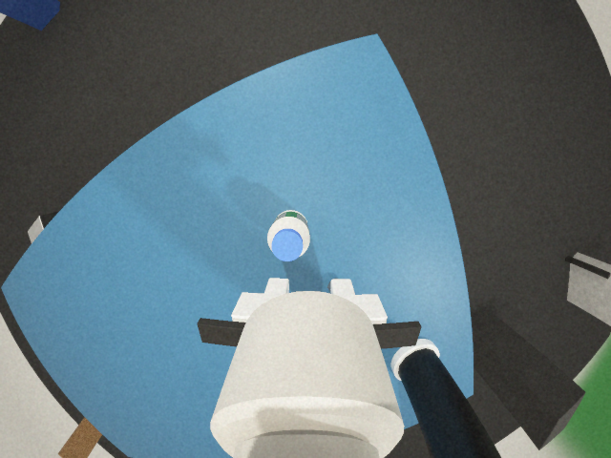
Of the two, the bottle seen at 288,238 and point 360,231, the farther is point 360,231.
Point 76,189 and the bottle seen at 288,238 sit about 184 centimeters from each other.
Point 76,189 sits 119 centimeters from the camera.
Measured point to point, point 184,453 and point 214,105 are 87 centimeters apart.
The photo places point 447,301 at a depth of 36 centimeters.
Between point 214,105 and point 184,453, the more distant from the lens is point 184,453.
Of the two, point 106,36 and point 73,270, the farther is point 106,36.
